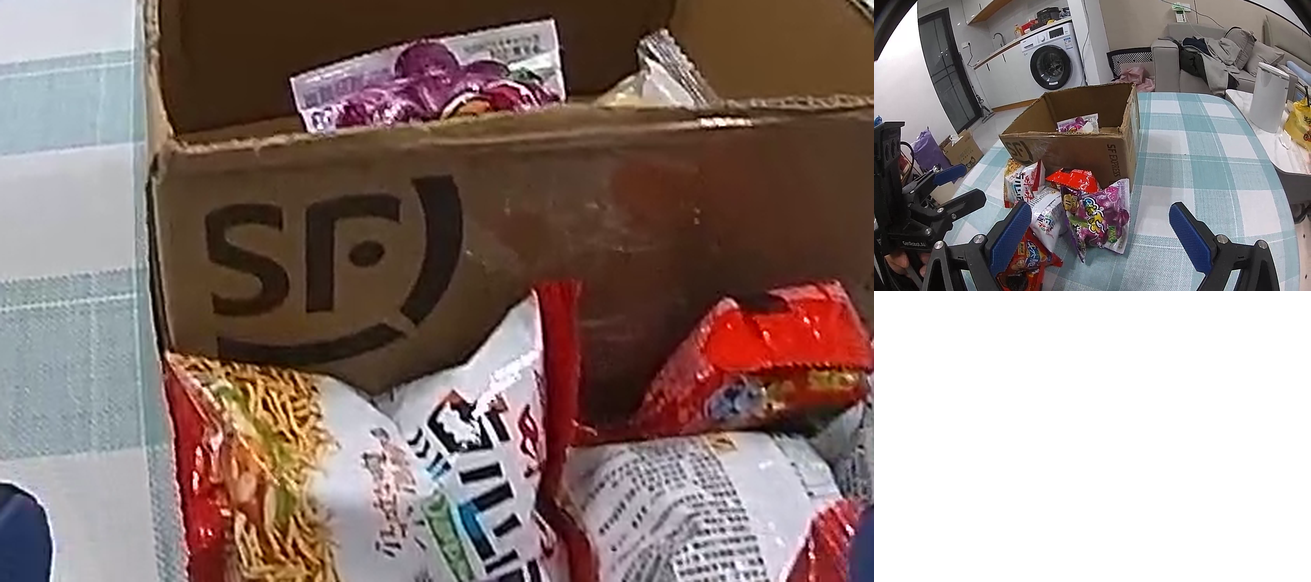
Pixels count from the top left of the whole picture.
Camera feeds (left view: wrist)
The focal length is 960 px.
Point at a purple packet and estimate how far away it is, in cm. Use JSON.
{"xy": [436, 75], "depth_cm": 28.6}
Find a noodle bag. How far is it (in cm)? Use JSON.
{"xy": [382, 534], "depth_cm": 18.6}
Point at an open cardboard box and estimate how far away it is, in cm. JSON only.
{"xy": [568, 207], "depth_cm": 21.3}
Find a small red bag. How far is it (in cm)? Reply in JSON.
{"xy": [770, 355], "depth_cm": 21.1}
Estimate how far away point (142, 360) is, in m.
0.286
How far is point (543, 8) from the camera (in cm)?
35.9
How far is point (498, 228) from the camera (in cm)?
21.3
